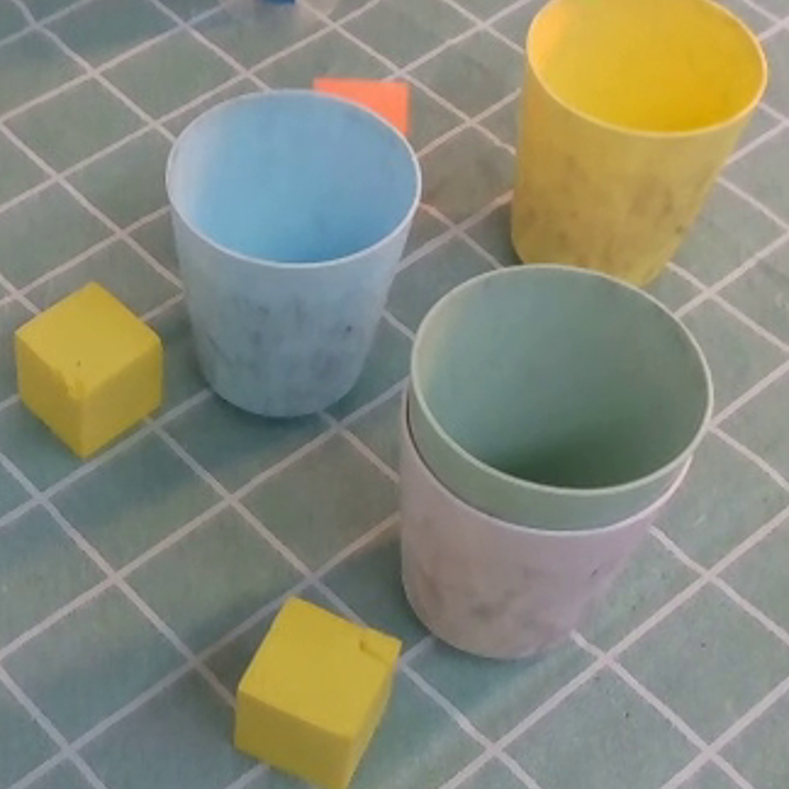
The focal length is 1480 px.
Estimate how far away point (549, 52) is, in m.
0.51
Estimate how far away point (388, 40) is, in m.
0.62
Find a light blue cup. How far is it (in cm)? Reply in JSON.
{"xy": [295, 188], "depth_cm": 48.7}
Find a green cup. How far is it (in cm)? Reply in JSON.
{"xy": [561, 395], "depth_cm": 42.9}
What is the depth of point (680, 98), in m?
0.52
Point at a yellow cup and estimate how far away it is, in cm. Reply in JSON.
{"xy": [646, 74], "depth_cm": 51.9}
